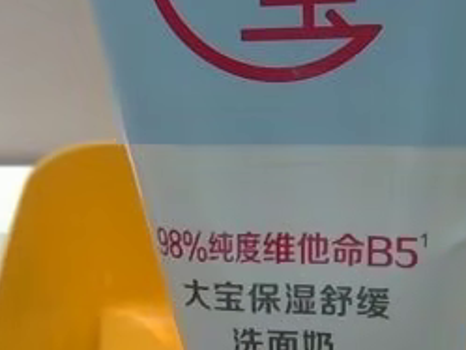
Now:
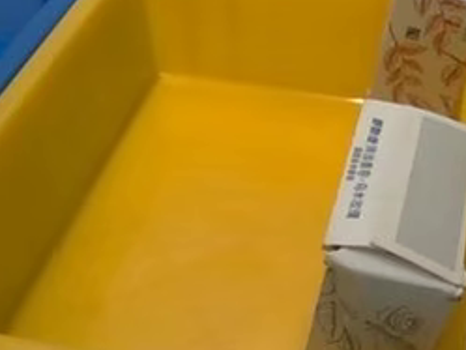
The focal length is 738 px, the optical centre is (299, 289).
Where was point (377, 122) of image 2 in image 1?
out of view
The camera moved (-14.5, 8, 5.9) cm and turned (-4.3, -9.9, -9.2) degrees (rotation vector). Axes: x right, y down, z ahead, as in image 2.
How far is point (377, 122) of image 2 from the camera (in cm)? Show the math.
Match in image 1: out of view, so can't triangulate
Estimated depth: about 20.2 cm
